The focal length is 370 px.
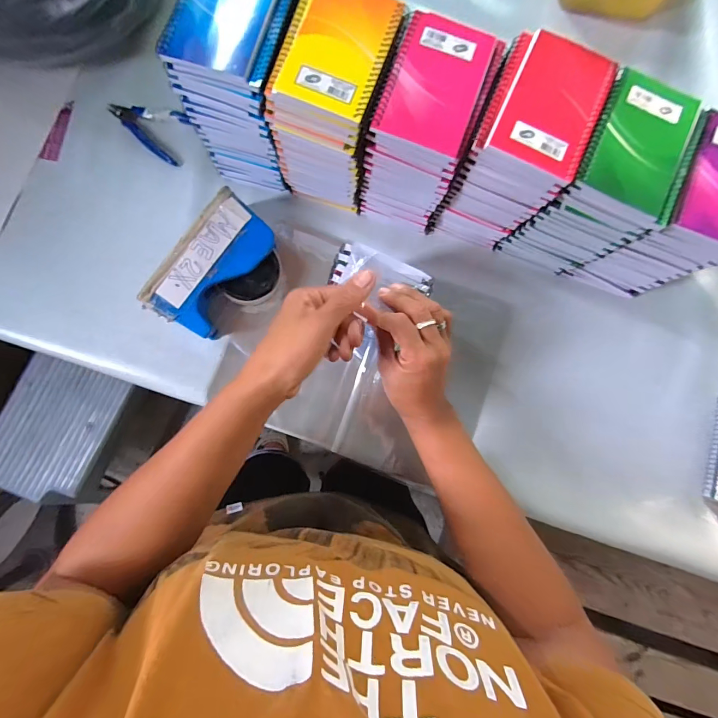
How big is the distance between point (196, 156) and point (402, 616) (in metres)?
0.550

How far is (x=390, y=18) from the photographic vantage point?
0.337 m

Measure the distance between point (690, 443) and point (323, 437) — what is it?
1.551 feet

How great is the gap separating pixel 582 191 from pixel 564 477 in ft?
1.163

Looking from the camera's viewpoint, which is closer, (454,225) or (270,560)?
(270,560)

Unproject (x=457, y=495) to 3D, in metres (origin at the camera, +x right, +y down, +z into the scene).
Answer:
(0.087, 0.121, 0.341)

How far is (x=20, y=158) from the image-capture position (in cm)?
45.2

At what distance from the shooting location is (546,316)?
526 mm

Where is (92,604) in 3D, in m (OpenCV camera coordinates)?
(-0.170, 0.155, 0.233)

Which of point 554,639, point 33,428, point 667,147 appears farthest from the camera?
point 33,428

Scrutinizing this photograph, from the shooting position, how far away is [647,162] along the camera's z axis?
13.78 inches

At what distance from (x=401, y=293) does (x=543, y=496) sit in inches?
14.08

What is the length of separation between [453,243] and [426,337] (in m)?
0.242

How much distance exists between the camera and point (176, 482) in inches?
10.82

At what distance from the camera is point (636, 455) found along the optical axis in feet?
1.642

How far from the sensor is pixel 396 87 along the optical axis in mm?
335

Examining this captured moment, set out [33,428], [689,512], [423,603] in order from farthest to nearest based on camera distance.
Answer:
[33,428] → [689,512] → [423,603]

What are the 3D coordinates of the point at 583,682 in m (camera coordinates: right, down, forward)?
(0.147, 0.212, 0.257)

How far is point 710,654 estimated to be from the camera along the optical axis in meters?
1.107

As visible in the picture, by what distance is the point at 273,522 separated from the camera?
1.276ft

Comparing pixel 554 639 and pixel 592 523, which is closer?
pixel 554 639

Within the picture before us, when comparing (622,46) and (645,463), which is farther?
(622,46)

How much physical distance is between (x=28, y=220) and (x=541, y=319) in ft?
2.249
